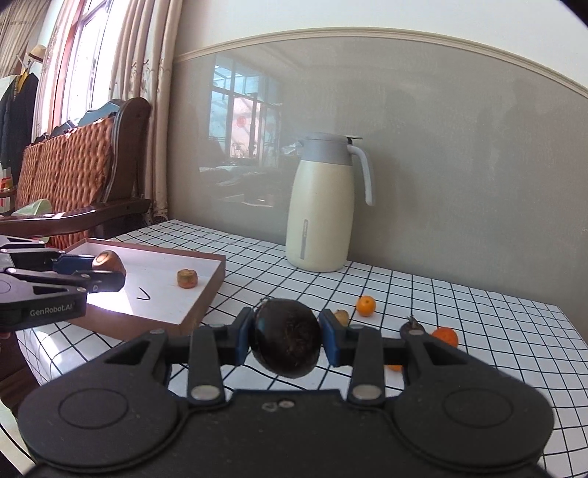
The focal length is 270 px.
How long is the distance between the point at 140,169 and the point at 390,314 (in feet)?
2.774

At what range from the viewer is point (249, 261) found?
578 mm

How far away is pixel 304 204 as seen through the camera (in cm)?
52.3

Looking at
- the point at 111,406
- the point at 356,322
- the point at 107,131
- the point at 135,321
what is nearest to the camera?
the point at 111,406

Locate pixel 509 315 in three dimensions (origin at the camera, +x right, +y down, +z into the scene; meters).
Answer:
(0.442, 0.130, 0.406)

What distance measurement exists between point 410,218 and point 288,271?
29.9 cm

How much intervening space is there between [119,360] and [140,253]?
1.556ft

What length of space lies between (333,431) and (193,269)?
0.470 m

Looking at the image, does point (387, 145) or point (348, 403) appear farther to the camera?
point (387, 145)

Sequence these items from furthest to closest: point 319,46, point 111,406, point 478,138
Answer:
point 319,46 → point 478,138 → point 111,406

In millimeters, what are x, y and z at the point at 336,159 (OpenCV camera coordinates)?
(89, -173, 491)

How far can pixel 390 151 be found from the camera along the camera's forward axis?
55.2cm

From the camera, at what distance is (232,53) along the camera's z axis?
2.074 ft

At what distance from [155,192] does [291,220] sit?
538 millimetres

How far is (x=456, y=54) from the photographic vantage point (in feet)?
1.348

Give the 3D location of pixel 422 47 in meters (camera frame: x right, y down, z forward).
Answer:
(0.305, -0.465, 0.441)

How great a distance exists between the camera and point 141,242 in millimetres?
617

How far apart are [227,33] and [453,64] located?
0.644 metres

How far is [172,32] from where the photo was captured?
2.083 ft

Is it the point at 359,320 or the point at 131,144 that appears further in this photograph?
the point at 131,144

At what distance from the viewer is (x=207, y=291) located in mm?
380

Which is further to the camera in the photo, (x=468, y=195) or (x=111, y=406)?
(x=468, y=195)

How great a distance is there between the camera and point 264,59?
0.604m
